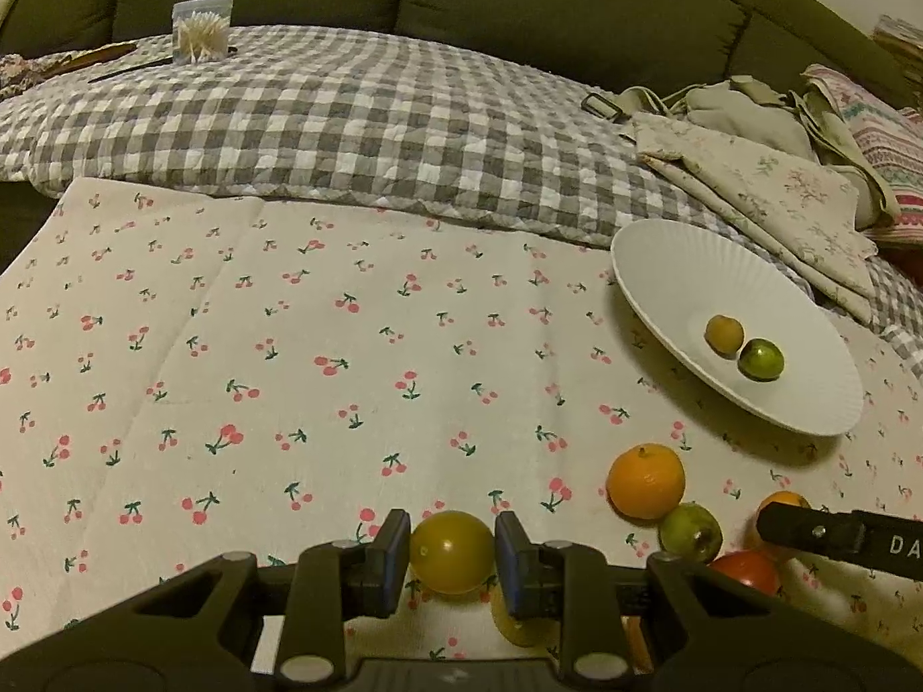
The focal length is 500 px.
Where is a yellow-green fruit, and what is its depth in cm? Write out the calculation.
Location: (450, 542)
Opposite edges: (451, 510), (451, 595)
Size in pixels = 595 − 510 = 85 px
Physical size ≈ 2.8 cm
Distance = focal length × physical size ÷ size in pixels = 500 × 2.8 ÷ 85 = 16.5 cm
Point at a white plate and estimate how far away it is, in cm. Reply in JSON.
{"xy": [678, 273], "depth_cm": 34.0}
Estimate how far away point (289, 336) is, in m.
0.253
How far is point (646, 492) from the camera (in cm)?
20.4
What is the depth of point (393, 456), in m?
0.218
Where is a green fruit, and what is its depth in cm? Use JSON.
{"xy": [688, 533], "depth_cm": 19.1}
